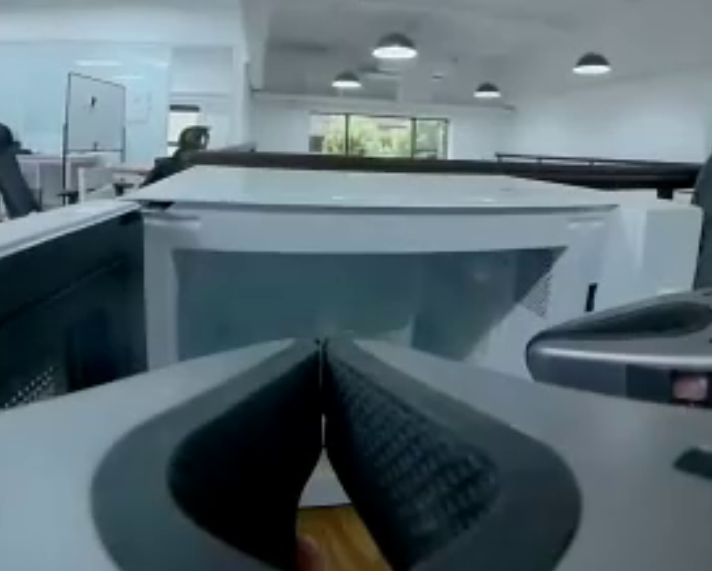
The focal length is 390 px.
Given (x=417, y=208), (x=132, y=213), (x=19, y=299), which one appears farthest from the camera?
(x=417, y=208)

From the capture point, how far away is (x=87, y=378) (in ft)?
0.66

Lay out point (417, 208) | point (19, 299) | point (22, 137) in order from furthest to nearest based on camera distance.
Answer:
point (22, 137) → point (417, 208) → point (19, 299)

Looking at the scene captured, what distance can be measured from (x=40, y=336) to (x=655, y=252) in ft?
1.41

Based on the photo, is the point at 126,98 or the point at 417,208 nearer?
the point at 417,208

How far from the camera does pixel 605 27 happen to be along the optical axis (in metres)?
5.31

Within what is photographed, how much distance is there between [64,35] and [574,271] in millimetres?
7429

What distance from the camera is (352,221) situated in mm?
276

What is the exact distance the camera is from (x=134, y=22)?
4801 millimetres

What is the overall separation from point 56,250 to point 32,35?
24.799 ft

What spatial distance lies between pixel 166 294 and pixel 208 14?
22.646 ft

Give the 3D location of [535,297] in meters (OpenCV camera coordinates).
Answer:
(0.163, 0.017, 0.362)

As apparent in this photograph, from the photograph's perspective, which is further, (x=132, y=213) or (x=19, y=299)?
(x=132, y=213)

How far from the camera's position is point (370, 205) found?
277 mm

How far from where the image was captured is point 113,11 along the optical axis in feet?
15.15

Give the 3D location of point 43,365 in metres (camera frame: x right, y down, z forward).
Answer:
(-0.138, 0.046, 0.157)

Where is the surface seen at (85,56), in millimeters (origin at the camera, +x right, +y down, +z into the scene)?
(-4391, -3375, 4725)

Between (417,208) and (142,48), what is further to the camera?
(142,48)

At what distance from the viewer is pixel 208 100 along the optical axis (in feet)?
19.19

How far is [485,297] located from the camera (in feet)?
1.25

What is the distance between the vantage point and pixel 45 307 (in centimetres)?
15.0

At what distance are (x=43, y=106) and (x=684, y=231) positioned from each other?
289.51 inches

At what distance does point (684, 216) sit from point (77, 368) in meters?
0.46
